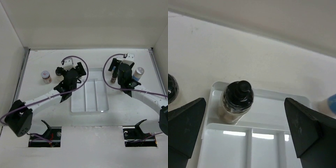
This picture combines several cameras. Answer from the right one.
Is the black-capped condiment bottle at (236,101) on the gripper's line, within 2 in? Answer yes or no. No
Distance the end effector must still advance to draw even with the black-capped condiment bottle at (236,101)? 5.0 cm
